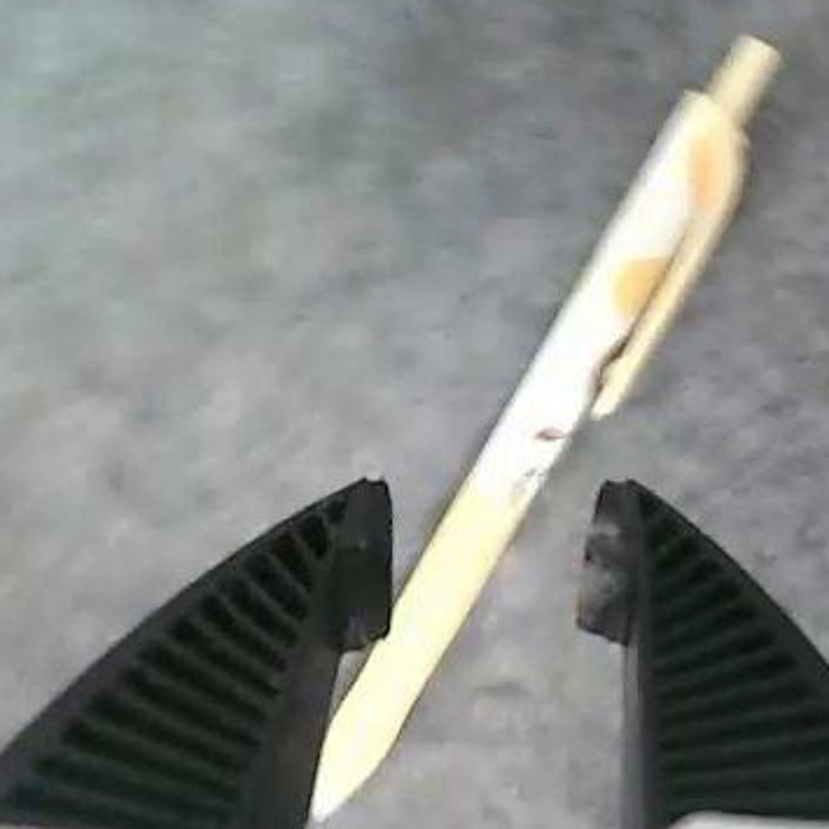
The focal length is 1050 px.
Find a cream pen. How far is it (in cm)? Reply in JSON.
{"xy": [612, 332], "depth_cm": 17.5}
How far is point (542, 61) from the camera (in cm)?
17.2
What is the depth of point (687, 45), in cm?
16.8
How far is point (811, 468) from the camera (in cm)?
17.2
